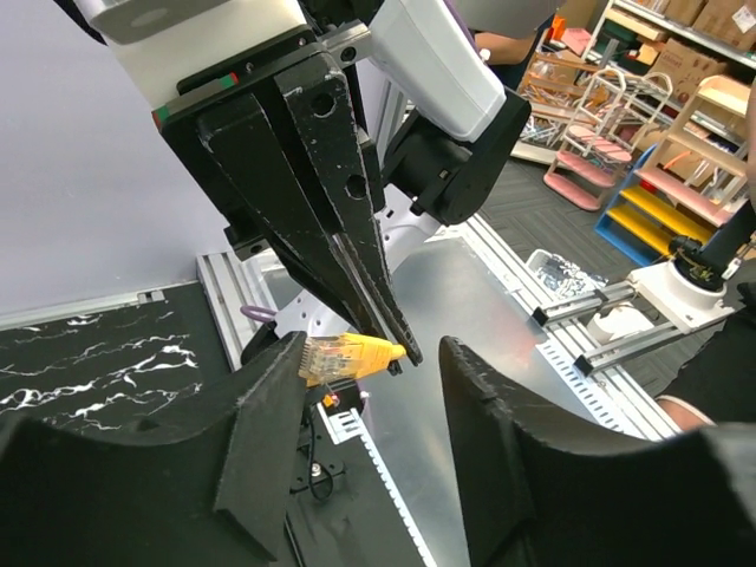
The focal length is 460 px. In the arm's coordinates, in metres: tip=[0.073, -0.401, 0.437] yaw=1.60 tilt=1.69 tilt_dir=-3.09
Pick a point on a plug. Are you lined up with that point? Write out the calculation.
Plug: at (349, 354)
Where the gripper would land if it went straight down: (373, 347)
Offset right in the picture ~ -0.008 m
Offset up in the picture ~ -0.005 m
Picture right, in the arm's axes = (cos(yaw), sin(yaw)) = (cos(1.60), sin(1.60)) = (-0.029, 1.000)
Picture up, in the arm's axes = (-sin(yaw), cos(yaw)) = (-1.000, -0.029)
Move = offset right * picture right + offset up * picture up = -0.008 * (-0.029, 1.000) + (-0.005) * (-1.000, -0.029) = (0.005, -0.008) m
Goal = tip + move = (0.073, -0.401) + (0.005, -0.008) = (0.078, -0.409) m
Length of the move = sqrt(0.005**2 + (-0.008)**2) = 0.009 m
Lined up (within 0.02 m)? 0.009 < 0.02, so yes
